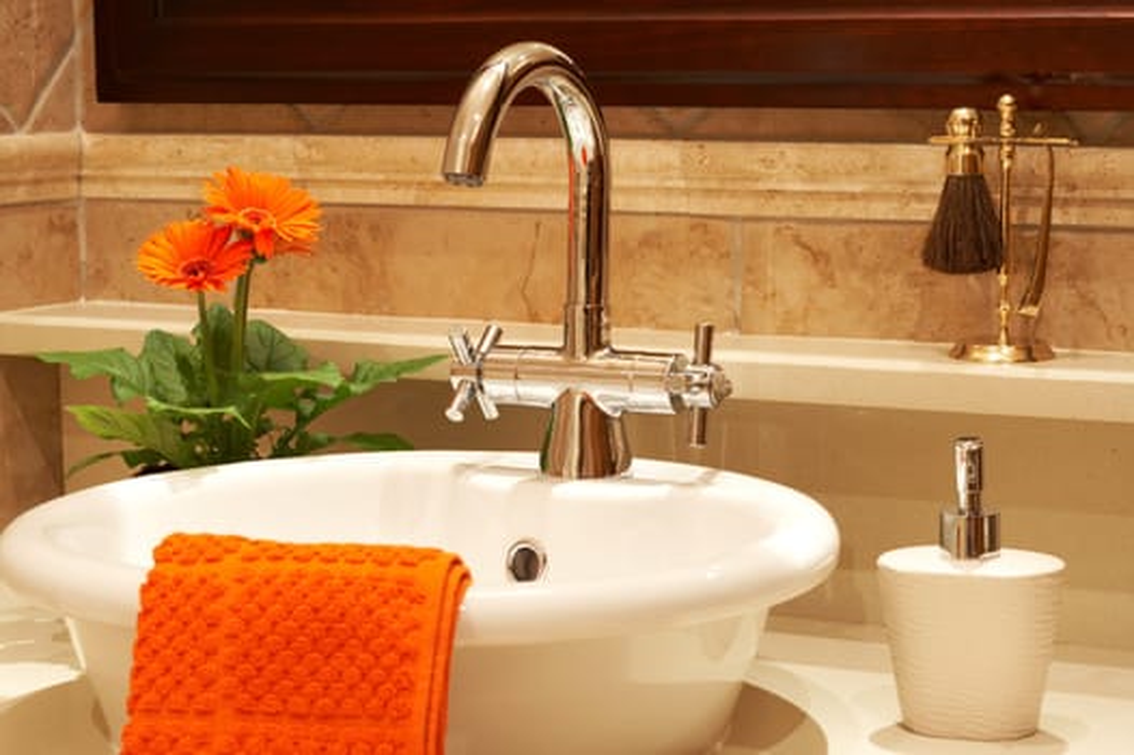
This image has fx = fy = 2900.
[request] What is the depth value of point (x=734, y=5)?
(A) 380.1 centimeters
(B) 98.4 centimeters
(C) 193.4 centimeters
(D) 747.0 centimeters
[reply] C
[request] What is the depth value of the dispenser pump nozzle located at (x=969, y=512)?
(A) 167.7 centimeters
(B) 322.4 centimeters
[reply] A
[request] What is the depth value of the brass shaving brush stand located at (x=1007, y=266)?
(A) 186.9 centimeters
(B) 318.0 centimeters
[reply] A
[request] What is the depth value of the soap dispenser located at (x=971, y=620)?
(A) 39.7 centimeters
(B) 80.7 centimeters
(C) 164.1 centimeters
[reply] C
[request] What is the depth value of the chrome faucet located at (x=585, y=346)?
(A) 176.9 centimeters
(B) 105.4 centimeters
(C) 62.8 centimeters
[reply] A
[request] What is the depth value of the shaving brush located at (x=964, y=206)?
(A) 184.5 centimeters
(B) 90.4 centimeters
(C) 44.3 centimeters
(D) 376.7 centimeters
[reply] A
